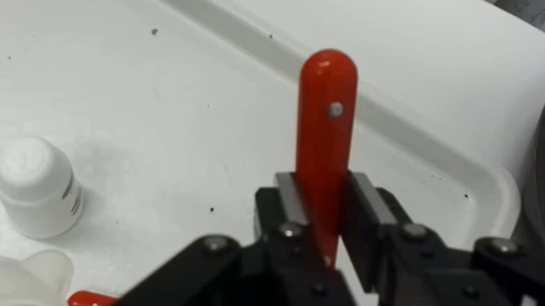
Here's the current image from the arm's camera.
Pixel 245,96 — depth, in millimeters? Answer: 369 mm.
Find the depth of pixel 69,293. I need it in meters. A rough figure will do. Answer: 0.29 m.
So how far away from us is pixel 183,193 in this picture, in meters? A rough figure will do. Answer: 0.33 m.
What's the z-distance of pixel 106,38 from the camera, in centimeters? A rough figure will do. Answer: 36 cm.
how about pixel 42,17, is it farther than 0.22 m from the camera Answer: Yes.
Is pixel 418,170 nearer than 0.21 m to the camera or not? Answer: No.
